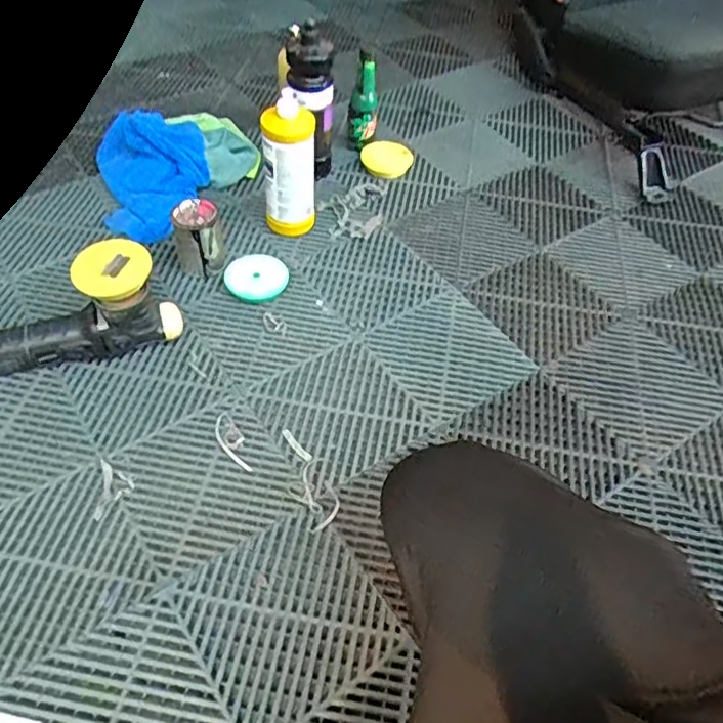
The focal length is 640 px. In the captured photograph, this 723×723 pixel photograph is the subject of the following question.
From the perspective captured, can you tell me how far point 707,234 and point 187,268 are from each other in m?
0.90

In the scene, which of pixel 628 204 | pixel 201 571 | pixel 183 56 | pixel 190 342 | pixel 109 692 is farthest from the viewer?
pixel 183 56

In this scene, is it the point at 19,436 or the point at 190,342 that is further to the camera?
the point at 190,342

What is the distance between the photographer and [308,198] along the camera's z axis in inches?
42.20

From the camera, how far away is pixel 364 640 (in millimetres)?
687

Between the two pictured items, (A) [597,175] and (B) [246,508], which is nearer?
(B) [246,508]

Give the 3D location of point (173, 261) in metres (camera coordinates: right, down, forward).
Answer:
(-0.302, -0.160, 1.021)

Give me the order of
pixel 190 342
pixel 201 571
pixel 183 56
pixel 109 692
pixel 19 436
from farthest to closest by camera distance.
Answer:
pixel 183 56
pixel 190 342
pixel 19 436
pixel 201 571
pixel 109 692

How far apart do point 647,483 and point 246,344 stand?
0.58 meters

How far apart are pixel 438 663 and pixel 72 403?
24.89 inches

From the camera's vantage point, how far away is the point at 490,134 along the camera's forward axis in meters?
1.30

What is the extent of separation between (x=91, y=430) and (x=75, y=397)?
0.204ft

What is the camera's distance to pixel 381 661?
0.67m

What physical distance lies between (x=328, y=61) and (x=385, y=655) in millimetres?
896

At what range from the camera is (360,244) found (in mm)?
1086

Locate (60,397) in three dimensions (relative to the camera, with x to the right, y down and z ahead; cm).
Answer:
(-40.7, 4.9, 86.0)

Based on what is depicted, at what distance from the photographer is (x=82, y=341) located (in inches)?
33.90

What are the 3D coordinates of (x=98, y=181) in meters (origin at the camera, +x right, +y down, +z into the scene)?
(-0.472, -0.323, 1.142)

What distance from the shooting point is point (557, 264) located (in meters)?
1.07

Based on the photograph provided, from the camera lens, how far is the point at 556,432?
869 millimetres

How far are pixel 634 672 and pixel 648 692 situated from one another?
0.01m

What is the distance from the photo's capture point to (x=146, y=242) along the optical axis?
1.05 metres

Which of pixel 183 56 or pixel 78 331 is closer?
pixel 78 331
